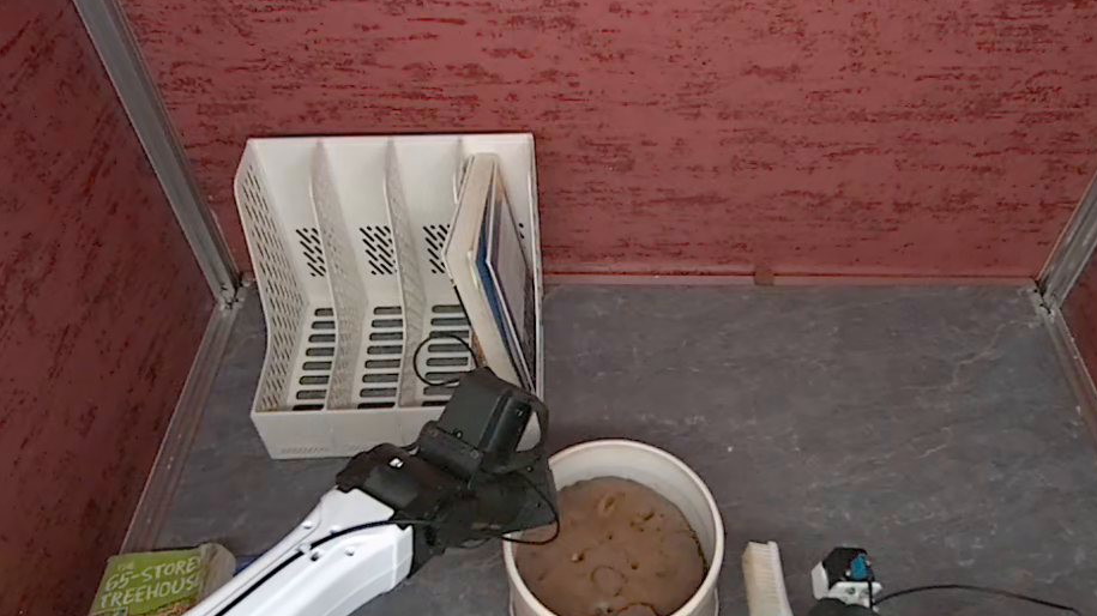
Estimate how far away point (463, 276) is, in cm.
93.5
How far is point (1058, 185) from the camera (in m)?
1.150
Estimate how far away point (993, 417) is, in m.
1.097
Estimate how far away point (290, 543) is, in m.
0.526
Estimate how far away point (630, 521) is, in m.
0.866
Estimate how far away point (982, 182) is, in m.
1.142
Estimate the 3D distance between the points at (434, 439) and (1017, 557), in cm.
69.6
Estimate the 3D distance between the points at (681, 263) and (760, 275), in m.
0.118
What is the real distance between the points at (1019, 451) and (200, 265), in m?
1.111
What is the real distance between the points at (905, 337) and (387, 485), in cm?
82.7
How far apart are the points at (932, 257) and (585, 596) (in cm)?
74.4
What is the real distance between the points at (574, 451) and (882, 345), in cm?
52.4
